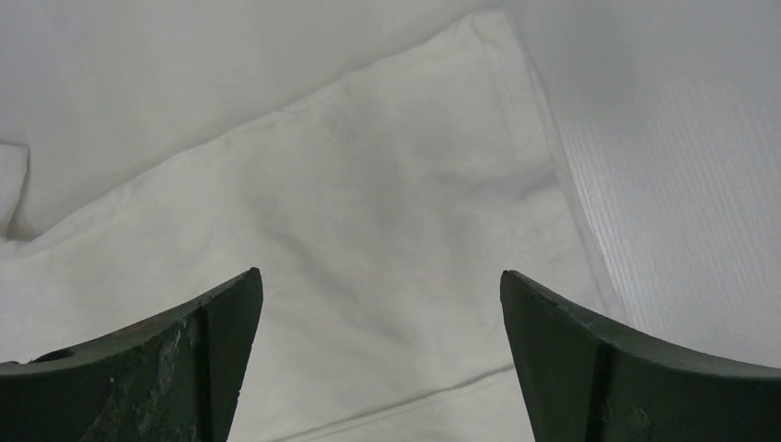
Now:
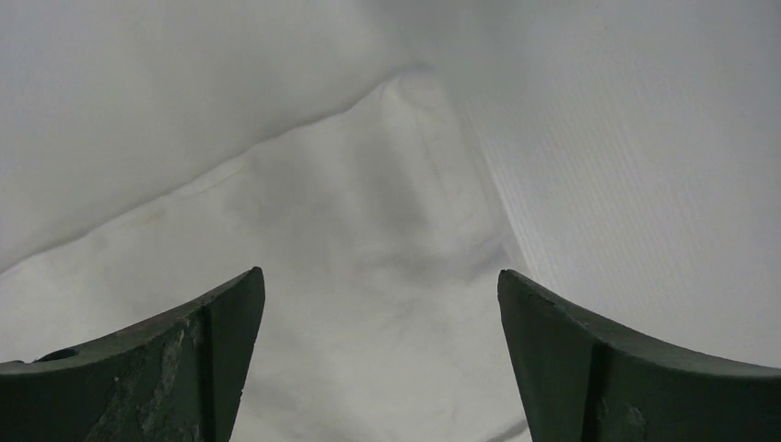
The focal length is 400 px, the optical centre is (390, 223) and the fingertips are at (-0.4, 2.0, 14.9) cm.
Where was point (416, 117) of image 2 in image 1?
[485, 50]
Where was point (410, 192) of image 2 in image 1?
[474, 120]
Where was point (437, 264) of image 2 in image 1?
[492, 185]
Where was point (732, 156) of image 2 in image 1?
out of view
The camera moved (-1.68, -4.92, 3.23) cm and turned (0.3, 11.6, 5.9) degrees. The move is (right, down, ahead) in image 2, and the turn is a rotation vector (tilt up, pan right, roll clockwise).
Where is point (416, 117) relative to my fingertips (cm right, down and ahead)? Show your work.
Same point in image 1: (485, 50)
Lens distortion: small
Without the rotation = (485, 50) rotated by (-0.3, -11.6, -5.9) degrees = (385, 52)
Parallax in y = 52 − 117 = -65 px
Pixels from centre = 52 − 223 = -171 px
Depth = (focal length × move down − pixels from centre × move ahead) ÷ parallax = (400 × (-4.92) − (-171) × 3.23) ÷ (-65) = (-1968 − (-552.33)) ÷ (-65) = -1415.67 ÷ (-65) = 21.8 cm
Right of the camera = (x − centre x) × depth ÷ focal length = (416 − 390) × 21.8 ÷ 400 = 1.4 cm
Down from the camera = (y − centre y) × depth ÷ focal length = (117 − 223) × 21.8 ÷ 400 = -5.8 cm
From the fingertips = (right, down, depth) − fingertips = (1.4, -5.8, 21.8) − (-0.4, 2.0, 14.9) = (1.8, -7.8, 6.9) cm
Would closing now pinch that exact spot? no
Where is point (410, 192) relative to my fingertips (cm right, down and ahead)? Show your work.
Same point in image 1: (474, 120)
Lens distortion: small
Without the rotation = (474, 120) rotated by (-0.3, -11.6, -5.9) degrees = (381, 120)
Parallax in y = 120 − 192 = -72 px
Pixels from centre = 120 − 223 = -103 px
Depth = (focal length × move down − pixels from centre × move ahead) ÷ parallax = (400 × (-4.92) − (-103) × 3.23) ÷ (-72) = (-1968 − (-332.69)) ÷ (-72) = -1635.31 ÷ (-72) = 22.7 cm
Right of the camera = (x − centre x) × depth ÷ focal length = (410 − 390) × 22.7 ÷ 400 = 1.1 cm
Down from the camera = (y − centre y) × depth ÷ focal length = (192 − 223) × 22.7 ÷ 400 = -1.8 cm
From the fingertips = (right, down, depth) − fingertips = (1.1, -1.8, 22.7) − (-0.4, 2.0, 14.9) = (1.5, -3.8, 7.8) cm
Would closing now pinch that exact spot? no
